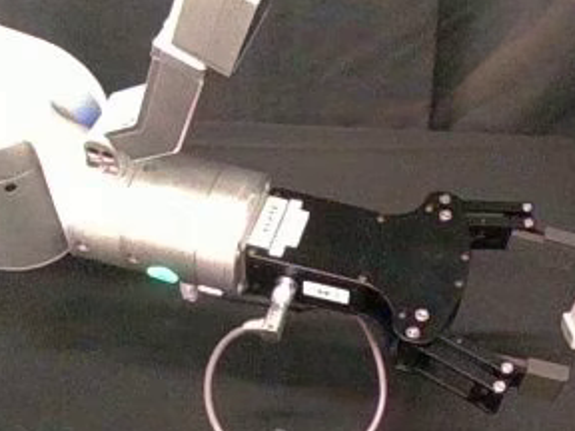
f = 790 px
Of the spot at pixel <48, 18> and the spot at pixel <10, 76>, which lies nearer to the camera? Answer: The spot at pixel <10, 76> is the nearer one.
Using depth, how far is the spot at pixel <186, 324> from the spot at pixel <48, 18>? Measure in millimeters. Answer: It comes to 377 millimetres.
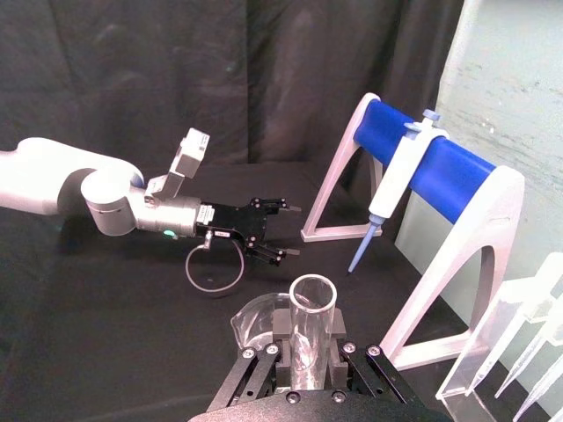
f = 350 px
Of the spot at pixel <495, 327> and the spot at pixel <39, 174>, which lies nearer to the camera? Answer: The spot at pixel <495, 327> is the nearer one.
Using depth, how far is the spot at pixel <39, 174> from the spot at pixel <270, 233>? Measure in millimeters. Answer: It comes to 379 millimetres.
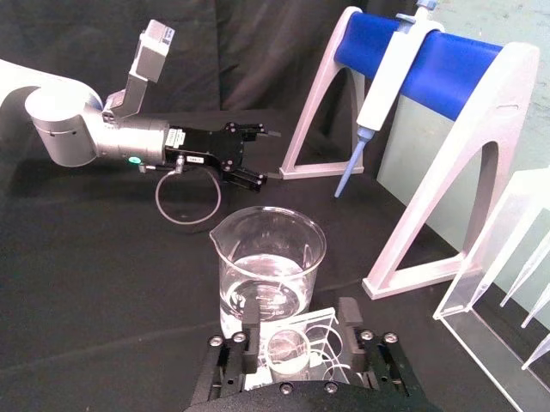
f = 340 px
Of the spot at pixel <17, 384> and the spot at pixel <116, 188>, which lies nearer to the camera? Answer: The spot at pixel <17, 384> is the nearer one.
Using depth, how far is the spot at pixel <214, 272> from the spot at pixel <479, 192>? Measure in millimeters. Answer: It comes to 316 millimetres.
